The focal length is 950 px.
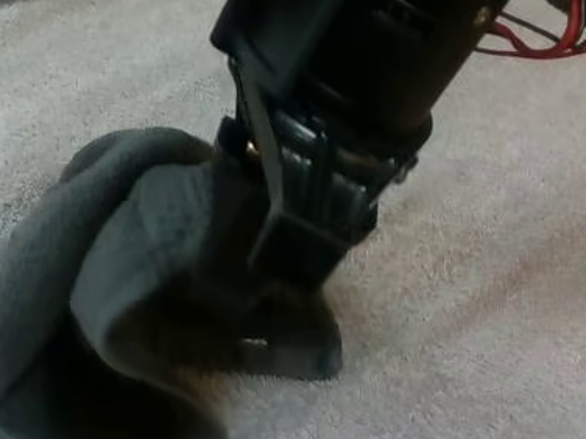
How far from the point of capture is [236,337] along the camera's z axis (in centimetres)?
41.0

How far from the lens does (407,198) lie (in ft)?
1.581

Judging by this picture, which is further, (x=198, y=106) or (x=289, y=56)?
(x=198, y=106)

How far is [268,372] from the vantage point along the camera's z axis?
15.86 inches

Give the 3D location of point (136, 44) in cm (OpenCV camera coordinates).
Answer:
(-8.4, -9.4, 51.1)

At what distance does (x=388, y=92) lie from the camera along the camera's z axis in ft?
0.826

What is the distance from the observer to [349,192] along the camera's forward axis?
26.0cm

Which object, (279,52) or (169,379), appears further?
(169,379)

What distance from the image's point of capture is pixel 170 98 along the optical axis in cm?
49.0

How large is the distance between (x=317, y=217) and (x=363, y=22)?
53mm

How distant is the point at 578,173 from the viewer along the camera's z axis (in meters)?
0.517

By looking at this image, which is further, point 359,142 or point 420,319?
point 420,319

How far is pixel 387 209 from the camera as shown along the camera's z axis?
0.476 metres

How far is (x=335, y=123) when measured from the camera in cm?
25.7

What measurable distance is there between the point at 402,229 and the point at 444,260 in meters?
0.026

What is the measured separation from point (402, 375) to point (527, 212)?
127mm

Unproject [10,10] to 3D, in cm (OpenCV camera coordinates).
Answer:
(-15.1, -11.2, 50.6)

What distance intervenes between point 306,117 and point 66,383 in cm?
17.5

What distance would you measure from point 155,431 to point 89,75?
7.96 inches

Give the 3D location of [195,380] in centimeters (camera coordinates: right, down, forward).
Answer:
(-4.1, 6.7, 39.3)

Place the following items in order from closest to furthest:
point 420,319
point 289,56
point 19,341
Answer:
point 289,56 < point 19,341 < point 420,319

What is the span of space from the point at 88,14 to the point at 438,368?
26.8 centimetres

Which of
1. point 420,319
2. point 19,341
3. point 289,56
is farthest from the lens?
point 420,319
